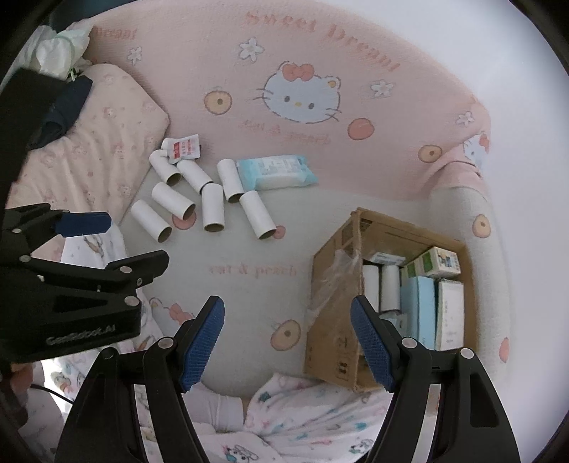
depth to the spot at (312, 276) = 0.441 m
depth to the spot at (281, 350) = 0.363 m
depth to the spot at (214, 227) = 0.436 m
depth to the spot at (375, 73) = 0.358 m
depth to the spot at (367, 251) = 0.371 m
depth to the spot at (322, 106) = 0.448 m
